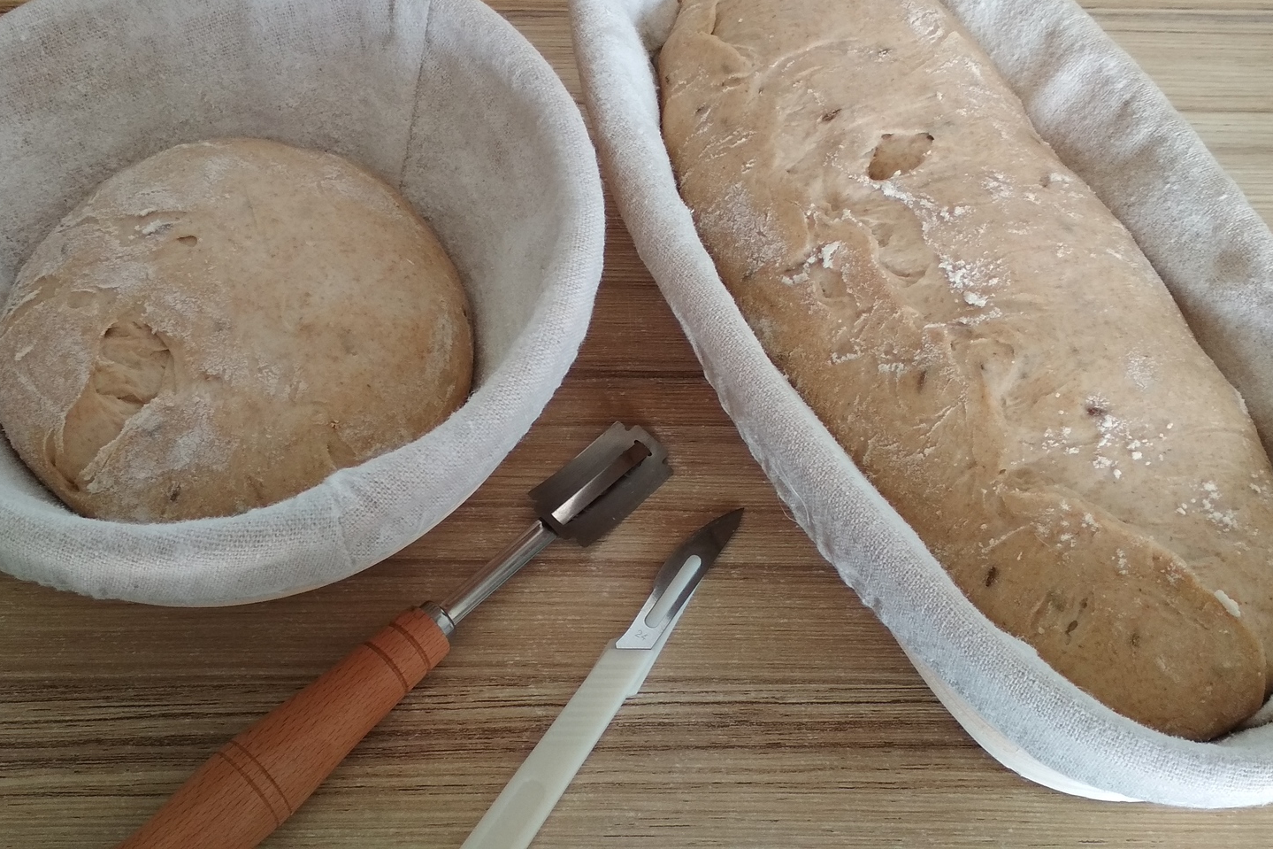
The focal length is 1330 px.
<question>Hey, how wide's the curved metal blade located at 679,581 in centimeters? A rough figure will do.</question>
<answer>1 centimeter.</answer>
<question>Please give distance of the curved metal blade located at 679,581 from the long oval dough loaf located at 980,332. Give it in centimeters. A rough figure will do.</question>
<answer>11 centimeters.</answer>
